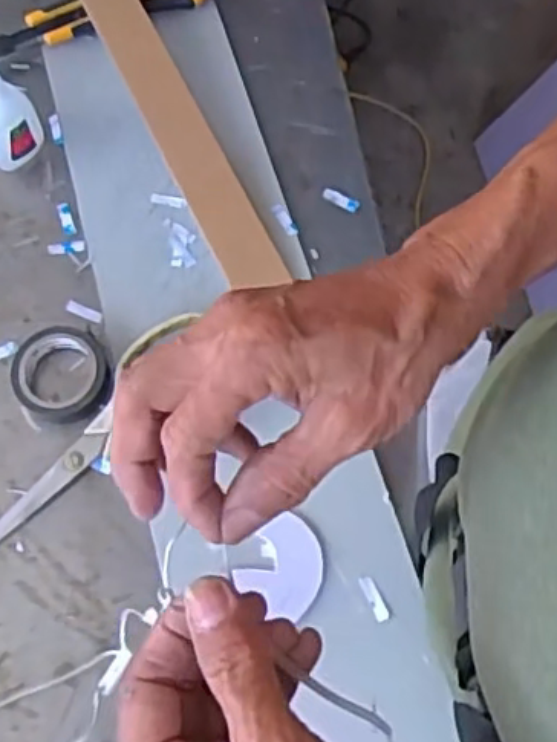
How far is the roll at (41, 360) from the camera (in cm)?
55.1
